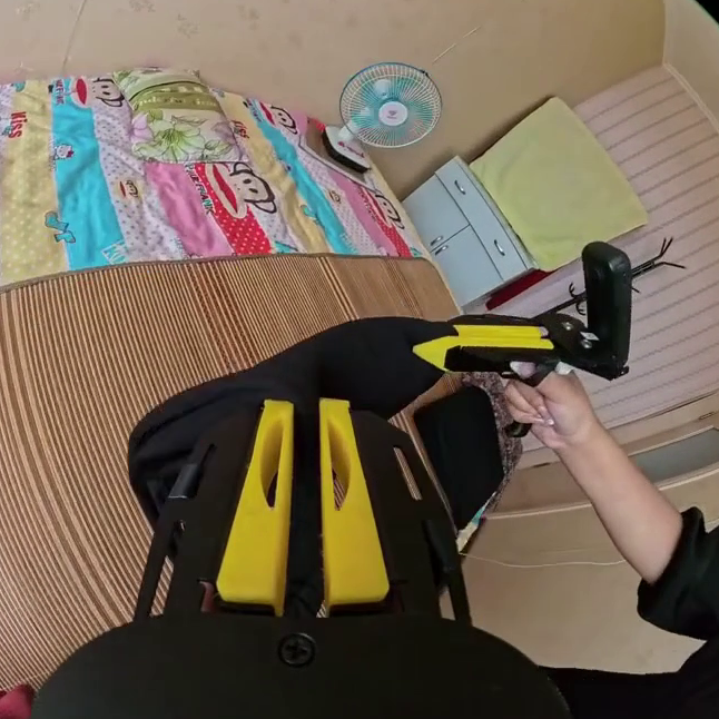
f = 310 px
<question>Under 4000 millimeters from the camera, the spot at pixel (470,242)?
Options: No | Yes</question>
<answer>Yes</answer>
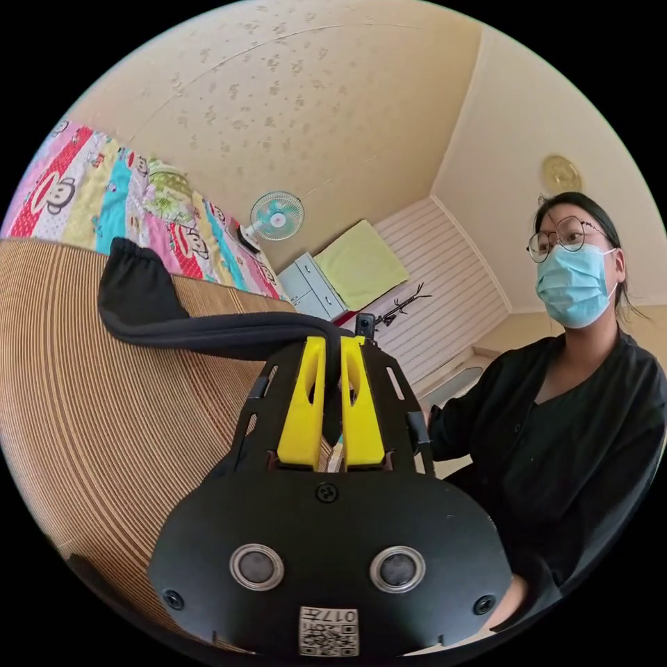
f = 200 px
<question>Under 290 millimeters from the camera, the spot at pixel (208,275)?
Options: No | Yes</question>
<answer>No</answer>
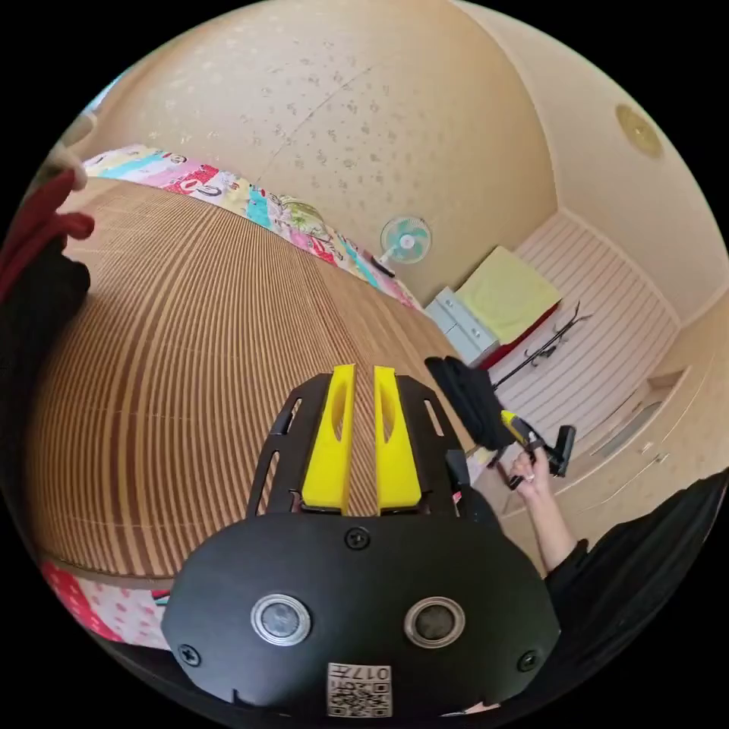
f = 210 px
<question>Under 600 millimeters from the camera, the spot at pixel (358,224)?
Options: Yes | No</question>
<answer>No</answer>
